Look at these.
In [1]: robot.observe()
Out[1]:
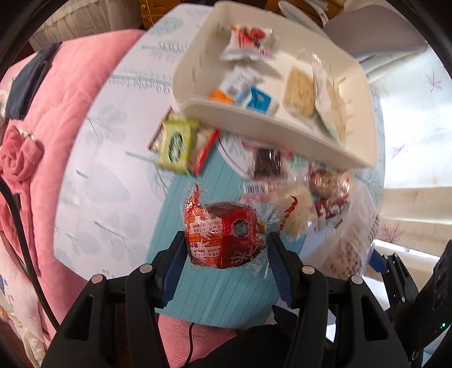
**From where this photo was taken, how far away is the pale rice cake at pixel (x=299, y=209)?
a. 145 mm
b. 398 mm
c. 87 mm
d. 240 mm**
d

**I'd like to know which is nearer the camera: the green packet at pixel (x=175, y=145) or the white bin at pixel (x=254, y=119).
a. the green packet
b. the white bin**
b

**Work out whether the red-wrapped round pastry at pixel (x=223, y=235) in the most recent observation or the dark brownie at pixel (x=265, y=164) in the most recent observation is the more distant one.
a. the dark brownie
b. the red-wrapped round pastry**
a

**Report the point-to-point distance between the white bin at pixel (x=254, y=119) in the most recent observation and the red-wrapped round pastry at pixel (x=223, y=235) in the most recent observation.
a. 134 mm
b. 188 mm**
a

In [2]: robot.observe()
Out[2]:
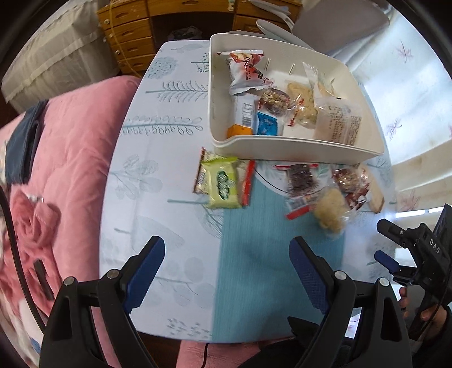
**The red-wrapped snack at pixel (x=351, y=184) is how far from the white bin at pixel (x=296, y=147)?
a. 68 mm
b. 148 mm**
b

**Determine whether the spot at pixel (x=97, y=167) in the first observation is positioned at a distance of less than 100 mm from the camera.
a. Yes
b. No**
b

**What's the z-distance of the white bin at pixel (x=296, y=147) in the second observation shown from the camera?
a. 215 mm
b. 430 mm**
a

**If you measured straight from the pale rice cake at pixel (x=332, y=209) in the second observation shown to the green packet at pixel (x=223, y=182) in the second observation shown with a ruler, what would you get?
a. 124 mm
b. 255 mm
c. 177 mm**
c

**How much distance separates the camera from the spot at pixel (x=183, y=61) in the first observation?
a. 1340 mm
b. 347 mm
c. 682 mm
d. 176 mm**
d

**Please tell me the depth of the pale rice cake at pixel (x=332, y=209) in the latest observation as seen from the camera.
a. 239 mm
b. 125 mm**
a

